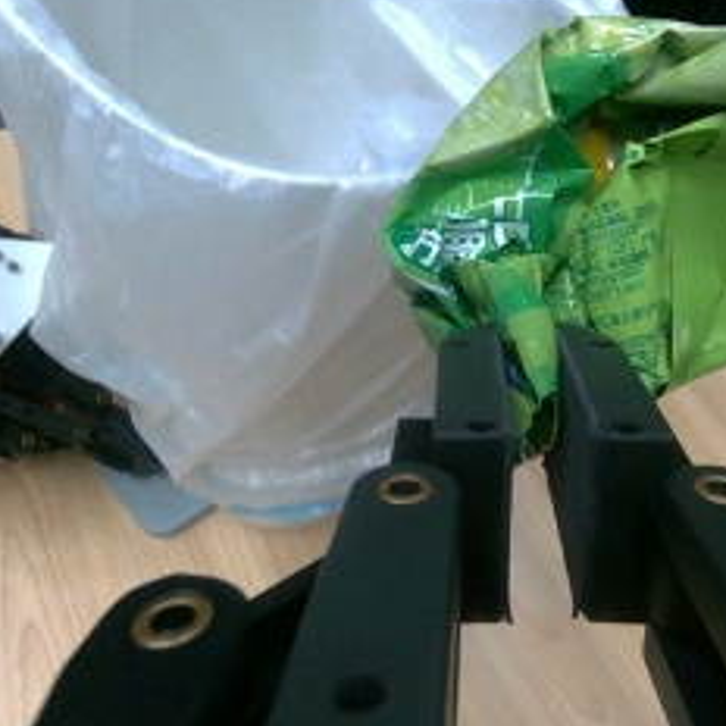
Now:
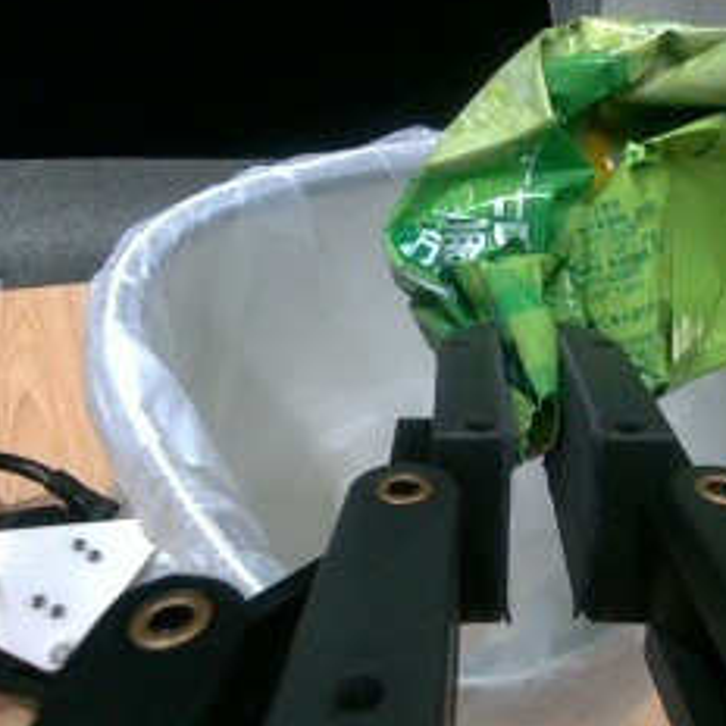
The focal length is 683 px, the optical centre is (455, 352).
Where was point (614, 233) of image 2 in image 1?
moved
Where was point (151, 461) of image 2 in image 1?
[30, 51]
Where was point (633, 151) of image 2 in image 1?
moved
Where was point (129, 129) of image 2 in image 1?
hidden
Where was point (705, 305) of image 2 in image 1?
moved
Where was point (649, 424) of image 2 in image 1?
on the gripper
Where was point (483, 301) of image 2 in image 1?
moved
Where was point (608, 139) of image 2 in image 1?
moved
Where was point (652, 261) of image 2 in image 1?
moved
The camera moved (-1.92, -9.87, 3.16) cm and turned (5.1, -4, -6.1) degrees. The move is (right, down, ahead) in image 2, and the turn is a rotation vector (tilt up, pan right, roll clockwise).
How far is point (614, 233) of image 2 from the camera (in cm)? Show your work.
Match in image 1: it moved, so can't triangulate
Depth ≈ 12.3 cm
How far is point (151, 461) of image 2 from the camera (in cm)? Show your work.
Match in image 1: (30, 51)
Lens distortion: small
Without the rotation = (30, 51) rotated by (-5.1, 4, 6.1) degrees = (135, 93)
Parallax in y = 93 − 461 = -368 px
Pixels from centre = 93 − 352 = -259 px
Depth = (focal length × move down − pixels from centre × move ahead) ÷ parallax = (683 × (-9.87) − (-259) × 3.16) ÷ (-368) = (-6741.21 − (-818.44)) ÷ (-368) = -5922.77 ÷ (-368) = 16.1 cm
